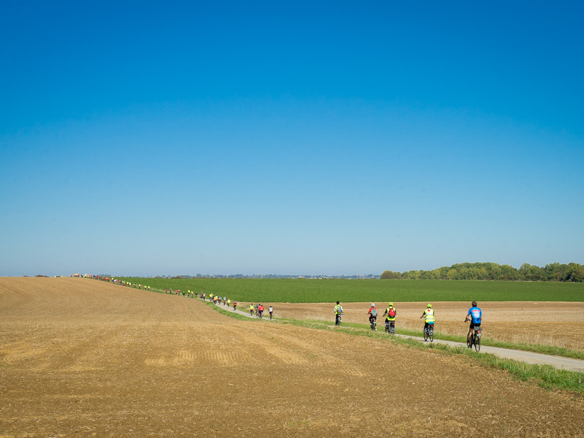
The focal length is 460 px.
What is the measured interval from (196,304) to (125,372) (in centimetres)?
4344

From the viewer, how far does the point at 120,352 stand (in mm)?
16391

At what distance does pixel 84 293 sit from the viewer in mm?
66766

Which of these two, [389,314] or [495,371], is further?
[389,314]

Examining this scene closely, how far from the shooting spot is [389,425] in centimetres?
851

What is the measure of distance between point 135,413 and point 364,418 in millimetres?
4561

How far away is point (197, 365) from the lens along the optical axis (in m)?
14.4

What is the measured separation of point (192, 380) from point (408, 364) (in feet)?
21.9

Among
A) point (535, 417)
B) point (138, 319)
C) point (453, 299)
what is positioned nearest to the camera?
point (535, 417)

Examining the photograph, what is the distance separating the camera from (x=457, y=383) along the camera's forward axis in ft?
38.9

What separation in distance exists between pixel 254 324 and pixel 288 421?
20680 millimetres

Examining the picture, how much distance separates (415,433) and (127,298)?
5952 centimetres

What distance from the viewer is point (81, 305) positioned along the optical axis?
164ft

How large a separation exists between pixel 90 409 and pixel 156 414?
1427mm

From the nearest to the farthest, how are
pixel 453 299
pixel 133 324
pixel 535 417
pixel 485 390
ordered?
pixel 535 417 → pixel 485 390 → pixel 133 324 → pixel 453 299

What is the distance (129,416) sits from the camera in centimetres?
888

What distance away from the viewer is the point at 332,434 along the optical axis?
26.5 ft

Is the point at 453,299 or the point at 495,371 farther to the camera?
the point at 453,299

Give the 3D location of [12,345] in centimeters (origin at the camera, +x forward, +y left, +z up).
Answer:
(1749, 1081, -488)

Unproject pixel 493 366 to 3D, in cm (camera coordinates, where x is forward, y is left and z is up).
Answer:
(1362, -598, -441)

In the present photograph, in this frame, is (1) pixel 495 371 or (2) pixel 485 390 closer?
(2) pixel 485 390

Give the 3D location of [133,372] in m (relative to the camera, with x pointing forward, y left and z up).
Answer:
(13.06, 4.57, -4.43)

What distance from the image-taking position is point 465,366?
45.5 feet
